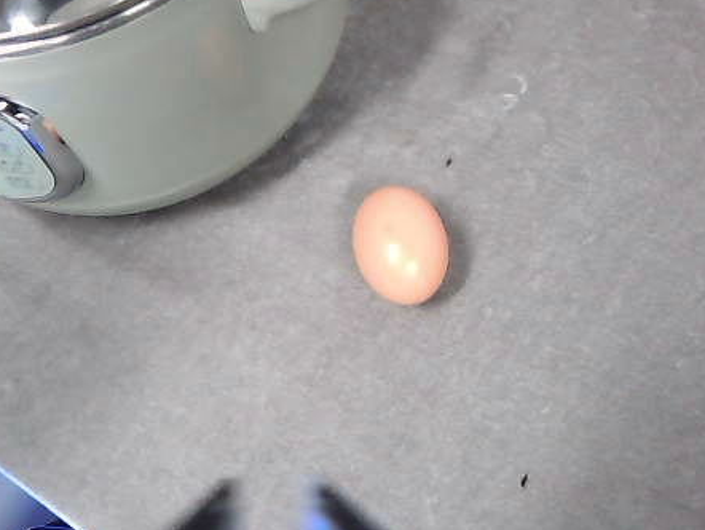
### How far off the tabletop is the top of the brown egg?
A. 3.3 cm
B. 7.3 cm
A

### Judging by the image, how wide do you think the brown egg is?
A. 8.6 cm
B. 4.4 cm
B

